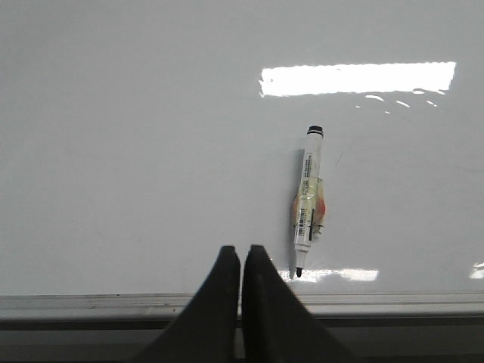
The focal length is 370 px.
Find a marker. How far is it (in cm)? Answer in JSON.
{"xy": [310, 208], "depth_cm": 32.6}
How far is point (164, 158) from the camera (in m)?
0.36
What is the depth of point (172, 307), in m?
0.32
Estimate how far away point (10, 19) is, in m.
0.42
